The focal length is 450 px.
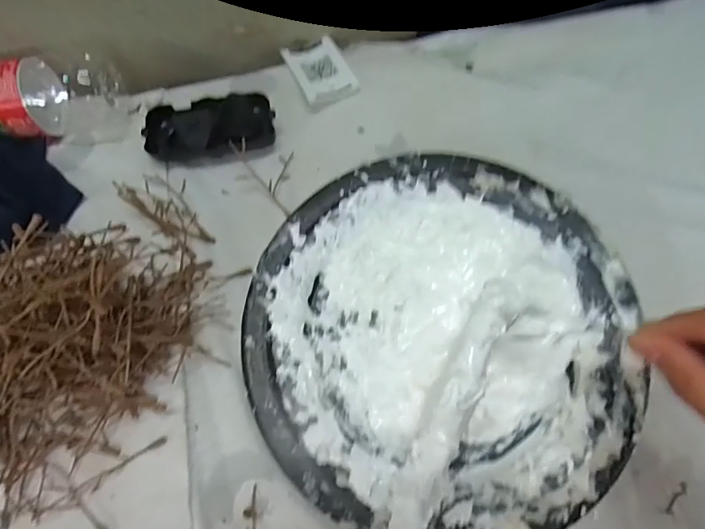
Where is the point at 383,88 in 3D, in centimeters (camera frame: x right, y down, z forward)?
(2.8, -16.2, 41.6)

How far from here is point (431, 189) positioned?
13.61 inches

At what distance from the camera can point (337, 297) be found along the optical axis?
335mm

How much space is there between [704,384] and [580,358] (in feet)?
0.39

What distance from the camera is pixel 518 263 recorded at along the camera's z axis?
0.33 m

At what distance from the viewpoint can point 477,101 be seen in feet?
1.39

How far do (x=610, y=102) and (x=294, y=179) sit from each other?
0.31 metres

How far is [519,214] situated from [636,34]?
283 mm

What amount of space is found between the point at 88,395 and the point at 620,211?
0.45m

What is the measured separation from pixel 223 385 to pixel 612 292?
0.29 m

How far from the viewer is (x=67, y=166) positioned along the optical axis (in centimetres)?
39.6

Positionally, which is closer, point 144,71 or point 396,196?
point 396,196

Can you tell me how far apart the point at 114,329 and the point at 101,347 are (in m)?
0.01

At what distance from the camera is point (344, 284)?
33.5 centimetres

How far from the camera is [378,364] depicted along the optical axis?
320 mm

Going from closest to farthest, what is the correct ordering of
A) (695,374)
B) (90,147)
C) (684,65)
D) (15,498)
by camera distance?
(695,374) → (15,498) → (90,147) → (684,65)

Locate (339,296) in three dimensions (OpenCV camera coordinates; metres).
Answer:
(-0.010, 0.023, 0.334)

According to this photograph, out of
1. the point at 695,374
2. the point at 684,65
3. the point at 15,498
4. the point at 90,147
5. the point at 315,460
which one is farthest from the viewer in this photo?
the point at 684,65

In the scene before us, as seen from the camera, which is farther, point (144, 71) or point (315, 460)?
point (144, 71)

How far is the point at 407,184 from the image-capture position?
1.142 ft

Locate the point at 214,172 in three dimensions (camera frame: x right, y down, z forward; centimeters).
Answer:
(-12.2, -8.1, 40.3)

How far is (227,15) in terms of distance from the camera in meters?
0.41
